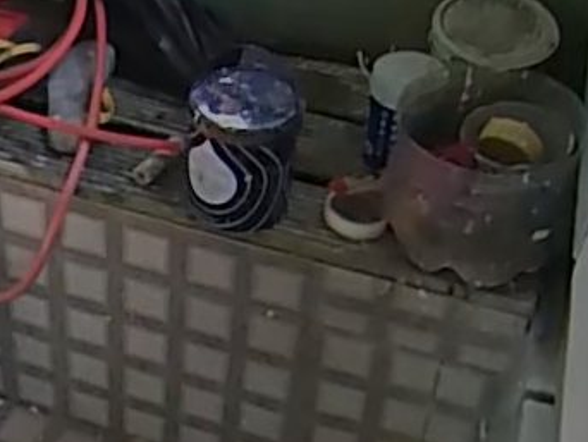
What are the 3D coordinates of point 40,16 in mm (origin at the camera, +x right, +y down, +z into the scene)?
(-418, -337, 1627)

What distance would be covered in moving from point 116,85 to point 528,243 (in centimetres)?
69.0

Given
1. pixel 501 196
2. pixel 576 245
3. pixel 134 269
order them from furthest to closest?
pixel 134 269
pixel 501 196
pixel 576 245

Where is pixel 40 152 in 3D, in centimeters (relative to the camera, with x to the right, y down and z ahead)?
(-36.9, -10.0, 144.9)

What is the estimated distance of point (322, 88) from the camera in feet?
5.223

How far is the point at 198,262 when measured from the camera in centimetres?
143.1

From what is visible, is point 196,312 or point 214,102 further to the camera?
point 196,312

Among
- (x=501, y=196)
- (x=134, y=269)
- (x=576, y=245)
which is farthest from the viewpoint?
(x=134, y=269)

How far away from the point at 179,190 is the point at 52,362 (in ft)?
1.445

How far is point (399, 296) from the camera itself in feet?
4.480

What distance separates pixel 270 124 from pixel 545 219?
0.354m

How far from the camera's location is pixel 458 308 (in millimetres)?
1346

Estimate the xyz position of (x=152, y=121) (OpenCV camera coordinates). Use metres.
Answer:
(-0.219, -0.154, 1.546)

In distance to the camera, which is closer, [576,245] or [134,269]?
[576,245]

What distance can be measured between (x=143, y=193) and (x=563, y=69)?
23.87 inches

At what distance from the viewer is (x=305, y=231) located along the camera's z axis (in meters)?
1.388

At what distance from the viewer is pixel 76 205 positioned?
142.7 centimetres

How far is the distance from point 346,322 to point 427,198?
272 millimetres

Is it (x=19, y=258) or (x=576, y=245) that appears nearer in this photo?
(x=576, y=245)

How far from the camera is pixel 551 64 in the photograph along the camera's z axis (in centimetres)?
139.7

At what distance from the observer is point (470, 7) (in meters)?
1.433

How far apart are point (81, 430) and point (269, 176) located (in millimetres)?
689

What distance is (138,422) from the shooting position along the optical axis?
1.699 m
